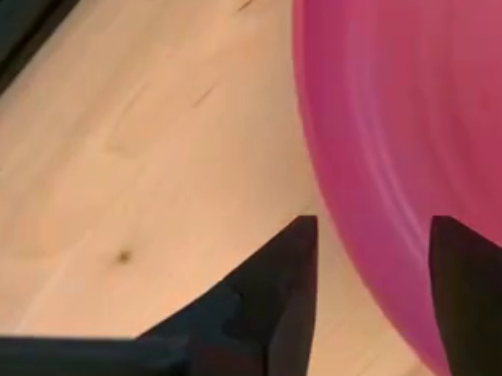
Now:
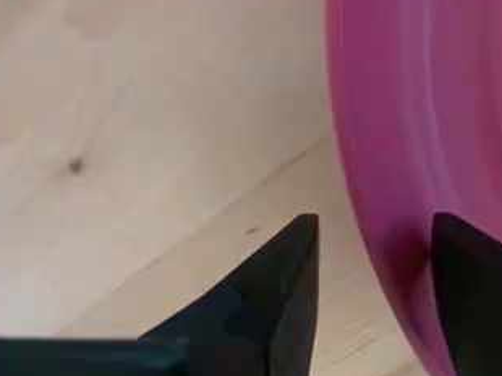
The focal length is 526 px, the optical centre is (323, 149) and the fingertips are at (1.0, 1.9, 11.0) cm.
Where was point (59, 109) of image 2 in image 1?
[107, 215]
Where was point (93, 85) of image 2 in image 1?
[131, 193]
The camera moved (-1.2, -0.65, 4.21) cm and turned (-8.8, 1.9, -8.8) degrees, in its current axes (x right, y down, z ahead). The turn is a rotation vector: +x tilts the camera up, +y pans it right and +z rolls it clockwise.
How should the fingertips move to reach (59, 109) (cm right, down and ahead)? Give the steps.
Match in image 1: (107, 215)
Lens distortion: small
Without the rotation = (107, 215) rotated by (8.8, -1.9, 8.8) degrees = (85, 99)
Parallax in x = 85 - 59 = 26 px
Pixels from centre = 85 - 323 = -238 px
Depth = (focal length × move right - pixels from centre × move ahead) / parallax = (526 × (-1.2) - (-238) × 4.21) / 26 = (-631.2 - (-1001.98)) / 26 = 370.78 / 26 = 14.3 cm
Right of the camera = (x - centre x) × depth / focal length = (59 - 323) × 14.3 / 526 = -7.2 cm
Down from the camera = (y - centre y) × depth / focal length = (109 - 149) × 14.3 / 526 = -1.1 cm
From the fingertips = (right, down, depth) - fingertips = (-7.2, -1.1, 14.3) - (1.0, 1.9, 11.0) = (-8.2, -3.0, 3.3) cm
If I closed now, would that point be between the fingertips? no
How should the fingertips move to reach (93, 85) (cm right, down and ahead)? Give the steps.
Match in image 1: (131, 193)
Lens distortion: small
Without the rotation = (131, 193) rotated by (8.8, -1.9, 8.8) degrees = (112, 81)
Parallax in x = 112 - 93 = 19 px
Pixels from centre = 112 - 323 = -211 px
Depth = (focal length × move right - pixels from centre × move ahead) / parallax = (526 × (-1.2) - (-211) × 4.21) / 19 = (-631.2 - (-888.31)) / 19 = 257.11 / 19 = 13.5 cm
Right of the camera = (x - centre x) × depth / focal length = (93 - 323) × 13.5 / 526 = -5.9 cm
Down from the camera = (y - centre y) × depth / focal length = (85 - 149) × 13.5 / 526 = -1.6 cm
From the fingertips = (right, down, depth) - fingertips = (-5.9, -1.6, 13.5) - (1.0, 1.9, 11.0) = (-6.9, -3.5, 2.5) cm
If I closed now, would that point be between the fingertips? no
